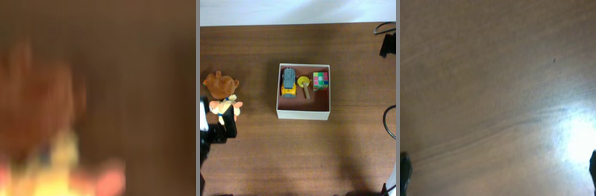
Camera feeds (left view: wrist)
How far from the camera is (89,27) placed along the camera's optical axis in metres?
0.53

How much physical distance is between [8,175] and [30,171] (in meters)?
0.02

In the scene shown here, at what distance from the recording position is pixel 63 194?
0.33m

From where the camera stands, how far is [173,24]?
53.6 cm

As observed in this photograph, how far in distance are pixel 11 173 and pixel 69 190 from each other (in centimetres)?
6.7

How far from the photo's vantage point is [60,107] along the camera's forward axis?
0.38m

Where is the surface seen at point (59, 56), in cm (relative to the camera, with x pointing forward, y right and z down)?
(49.9, -4.7, -5.3)

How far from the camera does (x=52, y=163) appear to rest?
38.1cm

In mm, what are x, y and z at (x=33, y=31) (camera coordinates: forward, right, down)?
(521, -82, -87)

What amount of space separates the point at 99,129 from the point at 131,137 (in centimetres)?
3.6

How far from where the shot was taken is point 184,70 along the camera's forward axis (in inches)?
19.38

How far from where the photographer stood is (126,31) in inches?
20.71

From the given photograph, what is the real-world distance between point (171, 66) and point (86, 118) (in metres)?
0.13

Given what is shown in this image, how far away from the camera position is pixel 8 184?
13.84 inches

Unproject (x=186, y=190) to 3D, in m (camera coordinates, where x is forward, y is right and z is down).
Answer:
(0.405, 0.090, 0.092)

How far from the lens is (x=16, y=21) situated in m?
0.53
